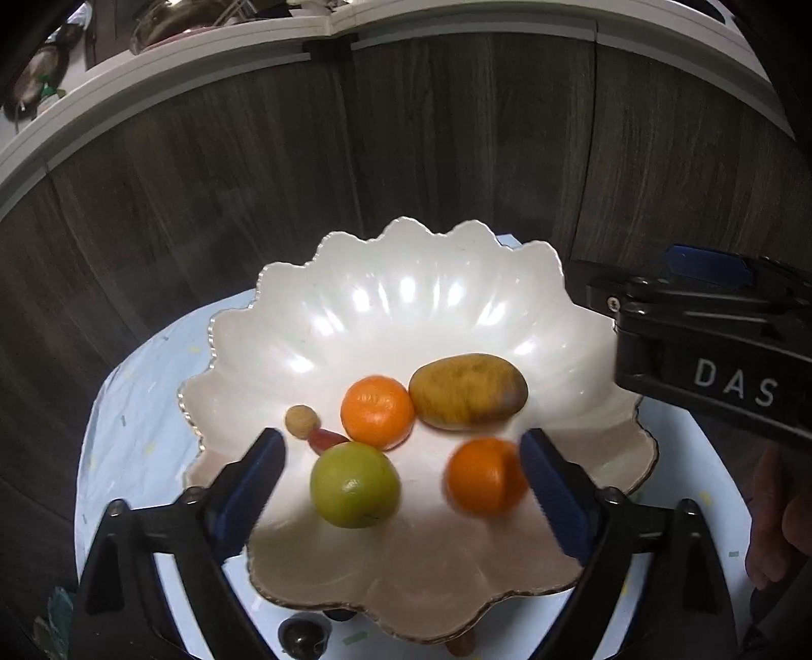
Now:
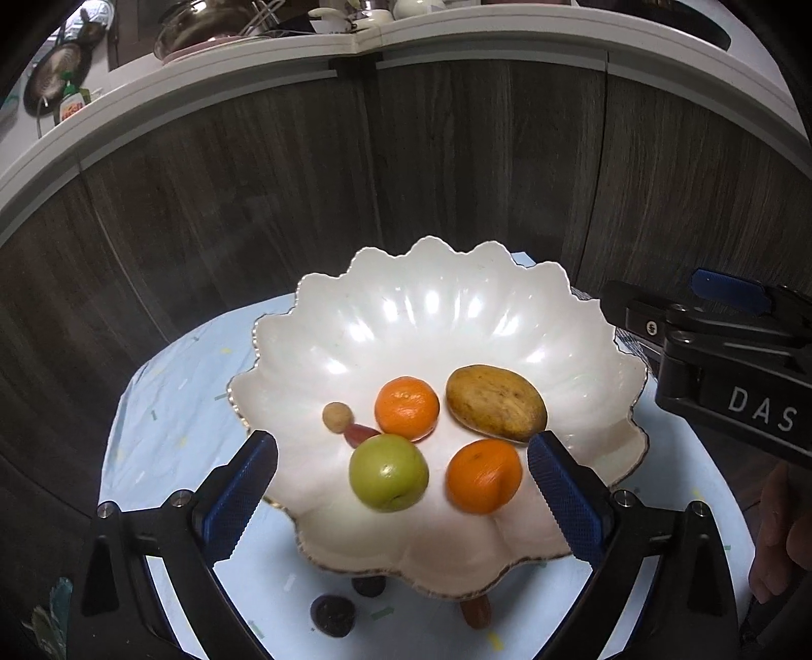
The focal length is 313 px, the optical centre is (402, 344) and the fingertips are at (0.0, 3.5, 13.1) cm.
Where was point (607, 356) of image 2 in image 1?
[604, 347]
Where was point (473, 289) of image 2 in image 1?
[453, 273]
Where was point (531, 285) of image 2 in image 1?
[517, 268]
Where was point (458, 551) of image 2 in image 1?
[434, 578]
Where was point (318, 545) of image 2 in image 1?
[271, 573]
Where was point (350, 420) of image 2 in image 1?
[315, 425]
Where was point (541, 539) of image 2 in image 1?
[528, 571]
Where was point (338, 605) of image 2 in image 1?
[305, 629]
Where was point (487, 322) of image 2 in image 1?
[470, 310]
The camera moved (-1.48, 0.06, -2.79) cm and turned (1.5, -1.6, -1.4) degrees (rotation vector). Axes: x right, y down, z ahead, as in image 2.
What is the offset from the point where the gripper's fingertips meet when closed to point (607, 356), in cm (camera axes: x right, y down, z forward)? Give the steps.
In image 1: (604, 347)
Lens distortion: too large to triangulate
Depth by eye: about 19.8 cm
Right of the camera: about 15.4 cm
Down from the camera: about 0.8 cm
From the fingertips = (right, down, depth) - fingertips = (15.4, 0.8, 19.8) - (0.0, 3.5, 13.1) = (15.4, -2.7, 6.7) cm
Between the fingers? no
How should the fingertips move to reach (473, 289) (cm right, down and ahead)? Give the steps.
In image 1: (453, 273)
Lens distortion: small
With the camera's turn undone = (453, 273) rotated by (-1.5, 1.6, 1.4) degrees = (463, 283)
Shift in x = 463 - 473 = -10 px
Pixels from centre = 463 - 402 = 61 px
Depth = (focal length * move right - pixels from centre * move ahead) / shift = (313 * (-1.48) - 61 * (-2.79)) / (-10) = (-463.24 - (-170.19)) / (-10) = -293.05 / (-10) = 29.3 cm
Right of the camera: about 6.8 cm
Down from the camera: about -5.4 cm
From the fingertips = (right, down, depth) - fingertips = (6.8, -5.4, 29.3) - (0.0, 3.5, 13.1) = (6.8, -8.9, 16.2) cm
Between the fingers? no
